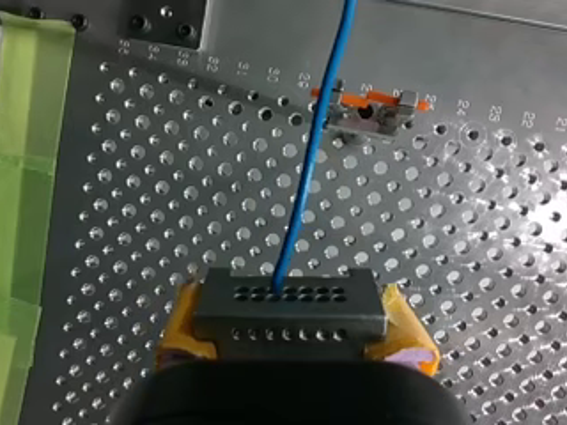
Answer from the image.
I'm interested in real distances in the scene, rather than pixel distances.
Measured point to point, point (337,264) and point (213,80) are 145 millimeters apart.
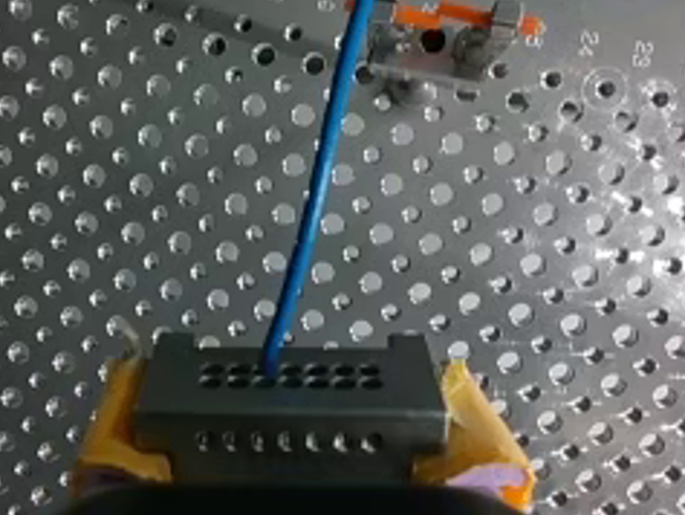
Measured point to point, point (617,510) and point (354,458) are 271 millimeters apart.
